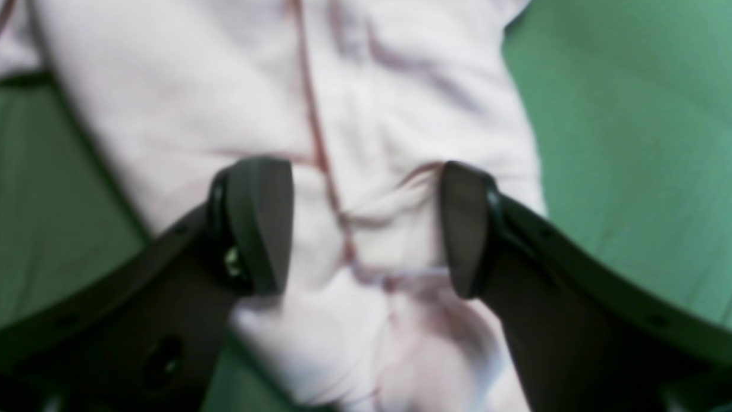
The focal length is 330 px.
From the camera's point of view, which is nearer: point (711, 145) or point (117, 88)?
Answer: Checking point (711, 145) against point (117, 88), the one with less depth is point (117, 88).
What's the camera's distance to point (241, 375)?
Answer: The distance from the camera to point (241, 375) is 12.6 cm.
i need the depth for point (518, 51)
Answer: Point (518, 51) appears at a camera distance of 16.3 cm.
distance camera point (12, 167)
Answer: Point (12, 167) is at a depth of 11.9 cm.
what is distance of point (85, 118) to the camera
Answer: The distance between the camera and point (85, 118) comes out to 11.6 cm.
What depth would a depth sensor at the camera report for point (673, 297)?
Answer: In this image, the depth of point (673, 297) is roughly 17.3 cm.
